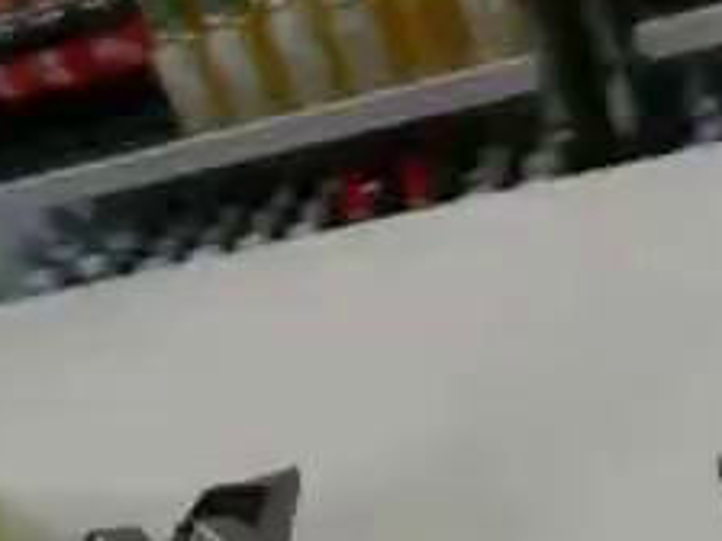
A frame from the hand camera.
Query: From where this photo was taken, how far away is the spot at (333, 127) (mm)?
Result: roughly 1197 millimeters
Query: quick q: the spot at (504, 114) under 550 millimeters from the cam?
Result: no
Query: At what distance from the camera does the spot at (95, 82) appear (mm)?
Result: roughly 1287 millimeters
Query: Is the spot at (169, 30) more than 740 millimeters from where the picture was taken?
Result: yes
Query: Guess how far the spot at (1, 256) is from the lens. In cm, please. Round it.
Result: roughly 165 centimeters
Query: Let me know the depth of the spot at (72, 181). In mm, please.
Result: roughly 1330 millimeters
